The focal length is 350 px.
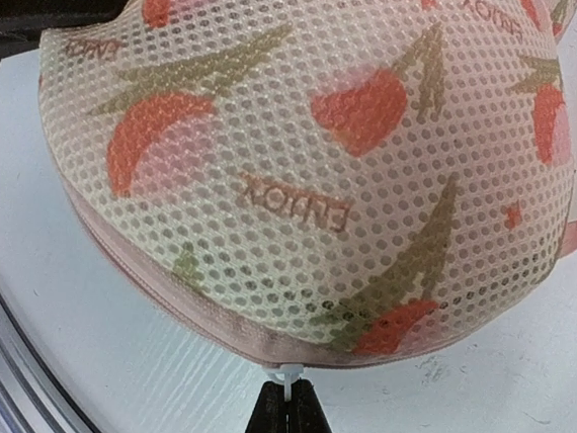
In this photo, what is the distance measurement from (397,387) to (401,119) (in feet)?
0.352

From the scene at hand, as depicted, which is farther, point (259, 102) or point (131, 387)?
point (131, 387)

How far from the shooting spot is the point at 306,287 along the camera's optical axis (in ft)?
0.244

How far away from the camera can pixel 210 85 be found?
0.244 ft

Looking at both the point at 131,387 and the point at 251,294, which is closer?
the point at 251,294

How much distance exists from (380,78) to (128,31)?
0.066 meters

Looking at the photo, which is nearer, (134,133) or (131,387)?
(134,133)

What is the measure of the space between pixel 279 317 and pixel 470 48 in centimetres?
7.8

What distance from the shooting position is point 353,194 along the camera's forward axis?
0.073m

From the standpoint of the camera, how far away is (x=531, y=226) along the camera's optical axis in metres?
0.071

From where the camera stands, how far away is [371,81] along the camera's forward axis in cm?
7.2

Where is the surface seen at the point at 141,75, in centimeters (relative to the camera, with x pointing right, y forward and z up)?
(-3.6, 7.6, 3.5)

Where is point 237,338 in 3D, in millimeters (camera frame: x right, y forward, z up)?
(-12, 78, -29)

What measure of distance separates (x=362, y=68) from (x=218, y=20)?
1.43 inches

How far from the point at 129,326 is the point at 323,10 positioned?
0.165 m

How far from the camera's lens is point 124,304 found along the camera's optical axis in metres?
0.164

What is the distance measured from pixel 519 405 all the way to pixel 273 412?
4.42 inches

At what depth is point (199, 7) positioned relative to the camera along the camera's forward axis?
74 mm

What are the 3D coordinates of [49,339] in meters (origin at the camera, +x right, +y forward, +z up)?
(-0.152, 0.175, -0.078)

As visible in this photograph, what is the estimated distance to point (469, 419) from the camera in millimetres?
114

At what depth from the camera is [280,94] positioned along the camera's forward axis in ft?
0.239
